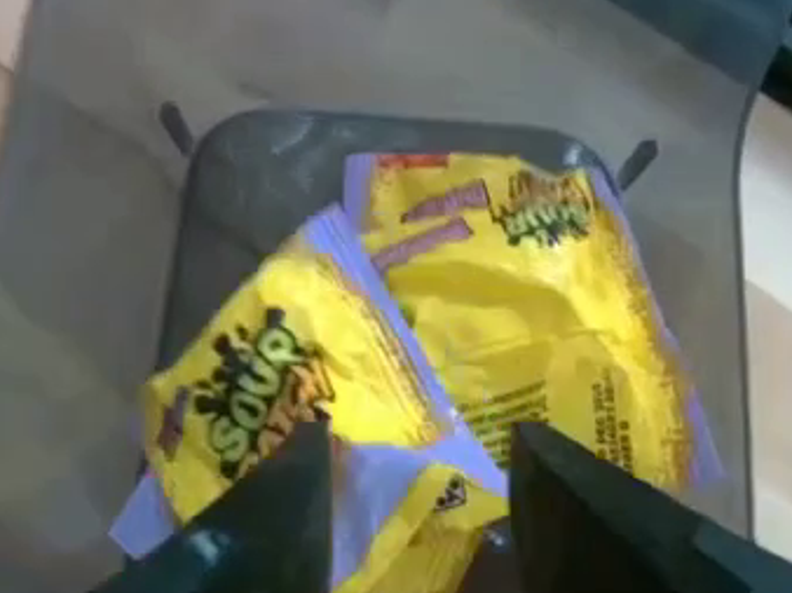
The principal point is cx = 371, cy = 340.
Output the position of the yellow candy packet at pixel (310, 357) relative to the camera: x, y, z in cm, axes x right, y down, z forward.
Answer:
(-1.1, 0.5, 15.2)
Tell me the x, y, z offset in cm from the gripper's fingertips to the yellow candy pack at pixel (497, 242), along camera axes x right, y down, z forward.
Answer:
(1.7, -3.8, 5.4)
